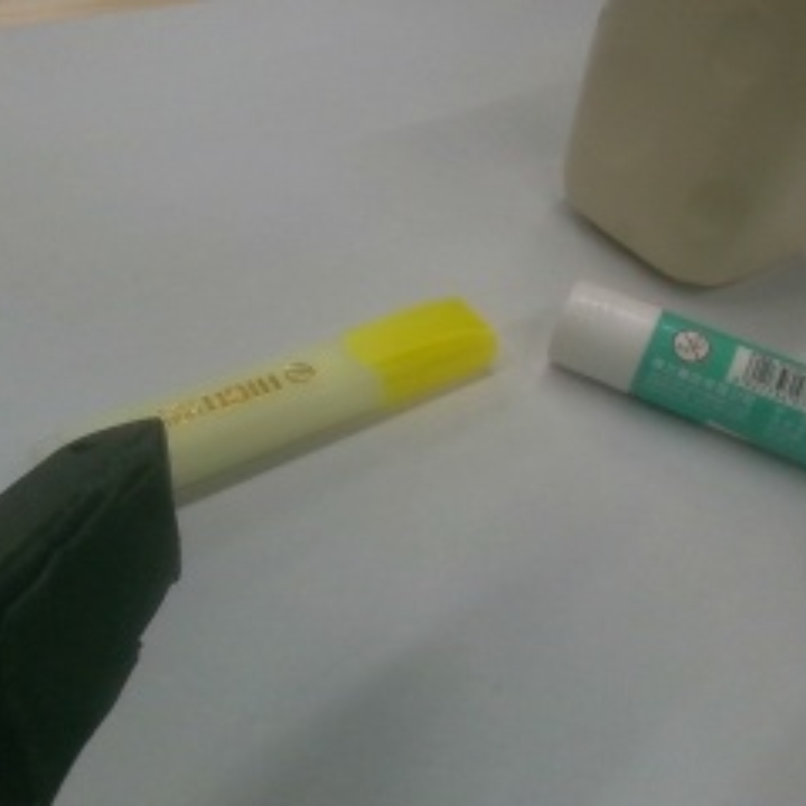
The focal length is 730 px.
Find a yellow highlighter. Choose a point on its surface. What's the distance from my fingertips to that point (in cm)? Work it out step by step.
Where the fingertips would meet: pixel (488, 452), depth ≈ 11.4 cm
Yellow highlighter: pixel (404, 357), depth ≈ 19.7 cm
Ahead = object depth - fingertip depth = 19.7 - 11.4 = 8.3 cm
Right of the fingertips ≈ -1.6 cm
Down from the fingertips ≈ -2.0 cm
Total distance = √(ahead² + right² + down²) = √(8.3² + (-1.6)² + (-2.0)²) = 8.7 cm
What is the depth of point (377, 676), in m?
0.15
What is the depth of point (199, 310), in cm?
22.1
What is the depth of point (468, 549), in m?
0.17
